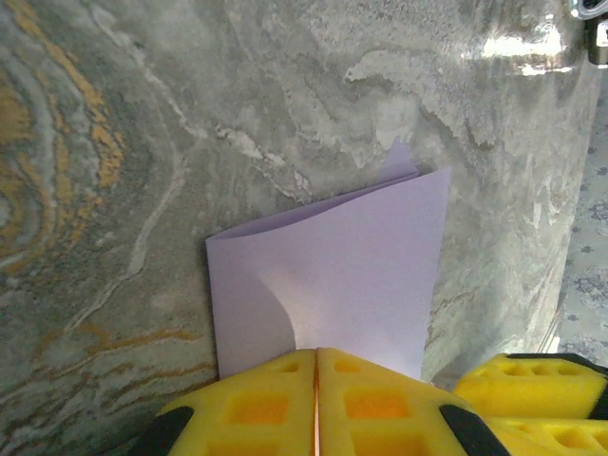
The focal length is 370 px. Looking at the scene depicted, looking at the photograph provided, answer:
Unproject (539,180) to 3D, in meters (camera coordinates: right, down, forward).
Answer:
(0.168, -0.035, 0.269)

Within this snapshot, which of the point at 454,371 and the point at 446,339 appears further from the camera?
the point at 454,371

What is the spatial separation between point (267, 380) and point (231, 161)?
43 mm

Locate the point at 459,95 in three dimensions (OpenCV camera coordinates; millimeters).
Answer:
(56, -50, 138)

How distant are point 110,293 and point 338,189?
5.7cm

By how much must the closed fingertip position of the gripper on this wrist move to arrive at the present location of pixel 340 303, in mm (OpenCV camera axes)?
(8, -14, 10)

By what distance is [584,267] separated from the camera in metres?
0.556

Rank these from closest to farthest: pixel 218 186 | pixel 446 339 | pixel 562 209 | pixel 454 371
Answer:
1. pixel 218 186
2. pixel 446 339
3. pixel 454 371
4. pixel 562 209

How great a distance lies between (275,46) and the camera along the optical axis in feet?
0.234

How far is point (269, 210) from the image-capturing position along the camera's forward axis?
0.078 metres

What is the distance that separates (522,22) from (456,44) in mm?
77

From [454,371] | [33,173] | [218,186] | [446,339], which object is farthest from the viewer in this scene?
[454,371]

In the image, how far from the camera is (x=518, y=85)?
190 millimetres

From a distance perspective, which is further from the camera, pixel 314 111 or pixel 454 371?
pixel 454 371

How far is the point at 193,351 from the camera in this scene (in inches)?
2.78

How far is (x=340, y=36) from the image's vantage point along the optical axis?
8.4 centimetres

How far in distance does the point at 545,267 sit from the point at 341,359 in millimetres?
366

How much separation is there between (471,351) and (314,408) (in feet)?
0.615

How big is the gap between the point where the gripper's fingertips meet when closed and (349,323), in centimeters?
2.0

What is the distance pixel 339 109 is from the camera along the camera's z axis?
0.089 m

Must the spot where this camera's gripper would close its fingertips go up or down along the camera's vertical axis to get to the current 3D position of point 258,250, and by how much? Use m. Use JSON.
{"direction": "up", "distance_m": 0.031}

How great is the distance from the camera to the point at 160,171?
59 mm

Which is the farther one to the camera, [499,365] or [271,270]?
[499,365]

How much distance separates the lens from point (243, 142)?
7.0cm

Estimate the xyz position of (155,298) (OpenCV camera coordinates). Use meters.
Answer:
(-0.026, 0.012, 0.063)

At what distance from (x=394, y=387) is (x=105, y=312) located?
0.170ft

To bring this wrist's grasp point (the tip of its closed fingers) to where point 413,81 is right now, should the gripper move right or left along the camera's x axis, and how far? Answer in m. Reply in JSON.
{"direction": "right", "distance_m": 0.030}
